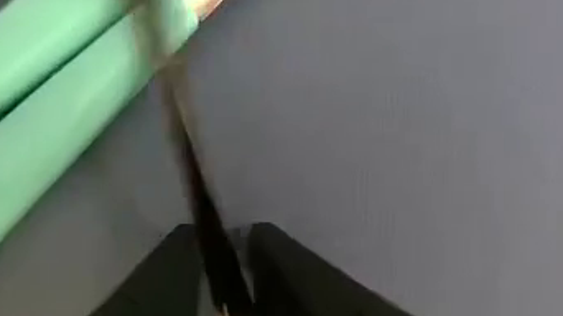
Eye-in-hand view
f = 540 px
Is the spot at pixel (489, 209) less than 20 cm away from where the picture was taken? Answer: yes
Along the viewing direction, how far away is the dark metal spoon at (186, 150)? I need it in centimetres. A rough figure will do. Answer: Estimated at 10 cm.
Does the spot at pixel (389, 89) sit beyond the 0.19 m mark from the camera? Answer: no
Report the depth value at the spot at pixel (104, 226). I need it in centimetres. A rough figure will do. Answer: 10 cm or so.
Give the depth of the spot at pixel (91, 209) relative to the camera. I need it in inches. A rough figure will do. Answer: That's 4 in.
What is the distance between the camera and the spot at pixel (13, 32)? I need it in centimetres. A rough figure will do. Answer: I'd say 9 cm.
